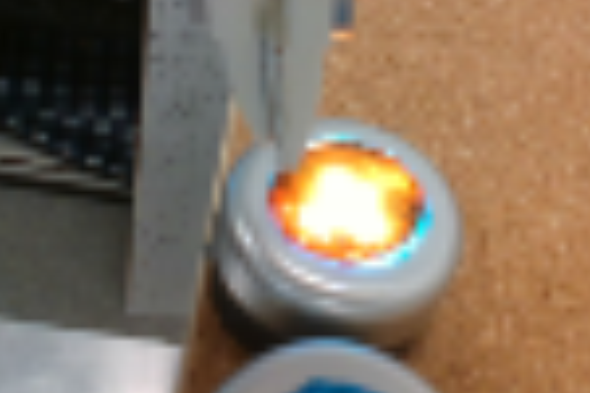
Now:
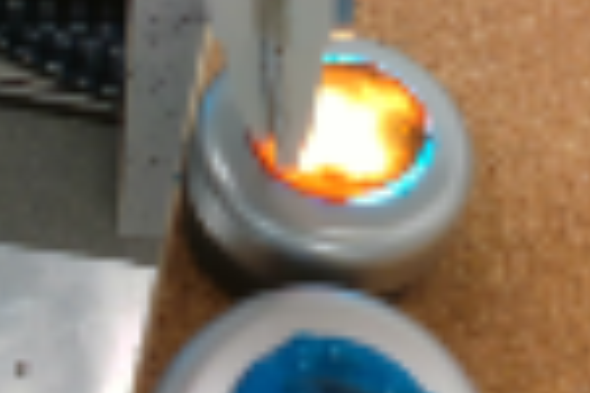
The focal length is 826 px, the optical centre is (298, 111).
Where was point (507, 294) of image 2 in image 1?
[497, 353]
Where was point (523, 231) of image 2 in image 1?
[511, 297]
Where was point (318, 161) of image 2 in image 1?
[330, 229]
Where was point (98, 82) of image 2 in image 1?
[107, 161]
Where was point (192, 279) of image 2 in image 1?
[218, 337]
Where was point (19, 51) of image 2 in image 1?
[33, 133]
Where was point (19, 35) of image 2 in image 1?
[33, 118]
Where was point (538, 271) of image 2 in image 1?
[525, 333]
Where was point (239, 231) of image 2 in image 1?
[261, 293]
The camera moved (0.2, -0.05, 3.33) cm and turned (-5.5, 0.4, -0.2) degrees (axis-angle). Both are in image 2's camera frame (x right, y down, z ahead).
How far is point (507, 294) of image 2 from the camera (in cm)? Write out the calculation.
Same point in image 1: (497, 353)
Lens distortion: small
With the camera's turn undone = (497, 353) rotated by (5.5, -0.4, 0.2) degrees = (486, 269)
Disparity in y = 269 - 294 = -25 px
Pixels from centre = 269 - 111 = 158 px
Depth = (focal length * move down - pixels from centre * move ahead) / disparity = (826 * (-0.05) - 158 * 3.33) / (-25) = (-41.3 - 526.14) / (-25) = -567.44 / (-25) = 22.7 cm
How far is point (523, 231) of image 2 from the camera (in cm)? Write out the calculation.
Same point in image 1: (511, 297)
Lens distortion: small
With the camera's turn undone = (511, 297) rotated by (5.5, -0.4, 0.2) degrees = (501, 216)
Disparity in x = 501 - 523 = -22 px
Pixels from centre = 501 - 298 = 203 px
Depth = (focal length * move right - pixels from centre * move ahead) / disparity = (826 * 0.2 - 203 * 3.33) / (-22) = (165.2 - 675.99) / (-22) = -510.79 / (-22) = 23.2 cm
